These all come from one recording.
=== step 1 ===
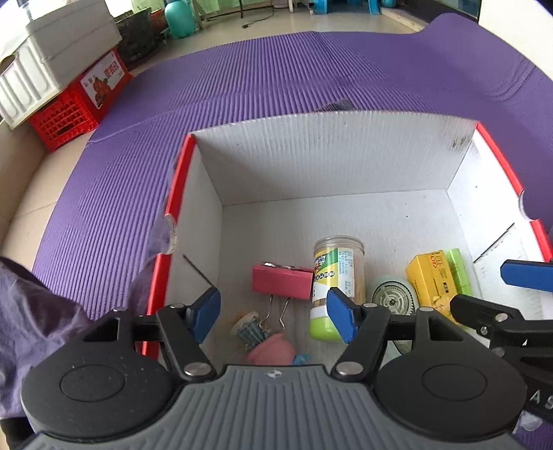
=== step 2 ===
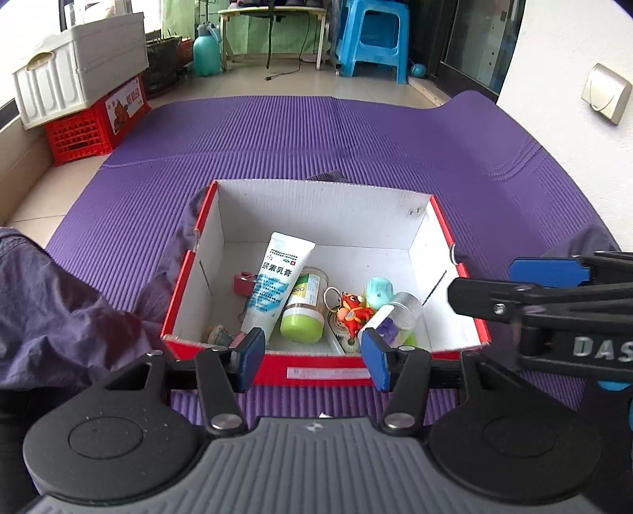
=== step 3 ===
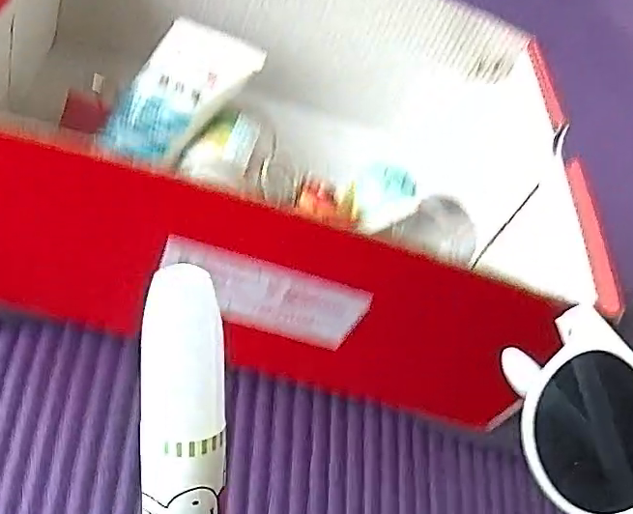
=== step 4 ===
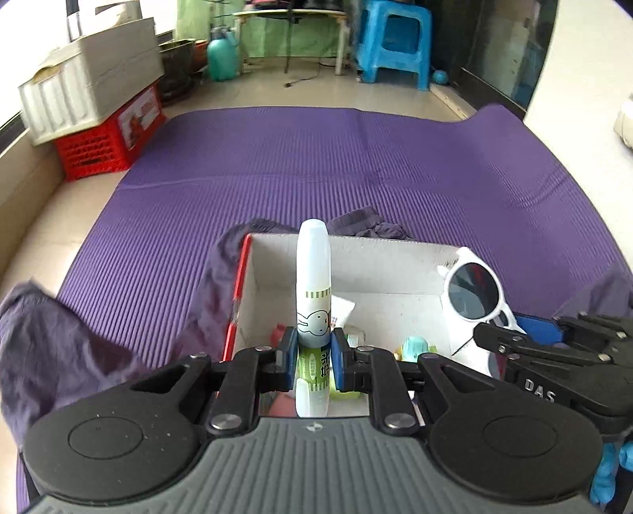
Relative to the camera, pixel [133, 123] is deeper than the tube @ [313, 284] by 53.0 cm.
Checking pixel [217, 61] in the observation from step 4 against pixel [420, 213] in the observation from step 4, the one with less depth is pixel [420, 213] in the observation from step 4.
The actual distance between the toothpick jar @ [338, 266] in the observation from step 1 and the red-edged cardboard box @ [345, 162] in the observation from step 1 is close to 10.6 cm.
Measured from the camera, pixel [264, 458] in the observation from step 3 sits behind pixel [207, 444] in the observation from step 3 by 18.1 cm.
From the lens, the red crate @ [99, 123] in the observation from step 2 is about 57.3 cm away.
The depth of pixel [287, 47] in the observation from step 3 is 43.3 cm.
